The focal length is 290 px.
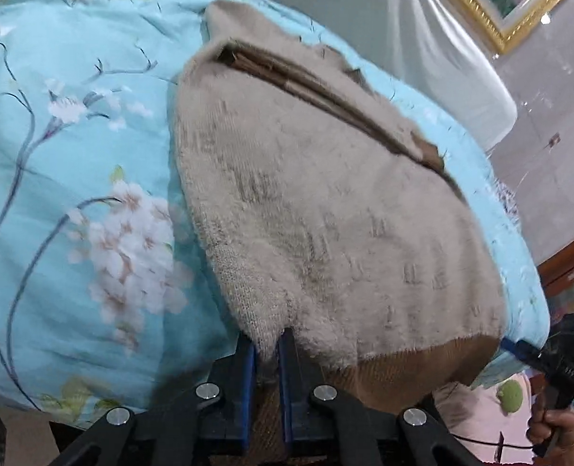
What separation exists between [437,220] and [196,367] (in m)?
0.32

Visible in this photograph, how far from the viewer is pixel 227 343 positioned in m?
0.12

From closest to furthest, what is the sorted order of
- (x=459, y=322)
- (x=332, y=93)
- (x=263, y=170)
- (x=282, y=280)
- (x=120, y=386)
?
1. (x=120, y=386)
2. (x=282, y=280)
3. (x=263, y=170)
4. (x=459, y=322)
5. (x=332, y=93)

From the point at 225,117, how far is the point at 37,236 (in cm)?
15.7

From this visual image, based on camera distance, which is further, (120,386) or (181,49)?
(181,49)

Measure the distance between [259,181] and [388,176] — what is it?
0.19 meters

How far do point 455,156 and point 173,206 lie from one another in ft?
2.52

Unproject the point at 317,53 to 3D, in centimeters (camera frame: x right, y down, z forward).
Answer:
(5.7, -31.4, 44.3)

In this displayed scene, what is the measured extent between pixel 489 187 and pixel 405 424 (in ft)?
3.38

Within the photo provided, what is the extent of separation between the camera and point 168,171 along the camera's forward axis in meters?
0.15

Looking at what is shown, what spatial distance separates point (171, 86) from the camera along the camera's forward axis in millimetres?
193

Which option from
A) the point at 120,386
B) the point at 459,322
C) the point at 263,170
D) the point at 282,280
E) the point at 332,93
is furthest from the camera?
the point at 332,93

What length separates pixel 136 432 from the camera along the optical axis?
5.5 cm

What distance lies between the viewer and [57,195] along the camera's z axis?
0.10 m

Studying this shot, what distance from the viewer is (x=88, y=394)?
0.279ft

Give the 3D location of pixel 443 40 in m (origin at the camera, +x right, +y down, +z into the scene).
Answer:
(0.482, -0.591, 0.653)

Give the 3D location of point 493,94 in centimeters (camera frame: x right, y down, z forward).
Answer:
(77.9, -53.5, 81.0)

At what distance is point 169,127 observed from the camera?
0.17 meters

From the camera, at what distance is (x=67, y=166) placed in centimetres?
10.8

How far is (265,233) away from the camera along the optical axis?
0.16 m

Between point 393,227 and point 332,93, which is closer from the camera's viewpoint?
point 393,227

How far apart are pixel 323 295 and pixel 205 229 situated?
0.08 metres
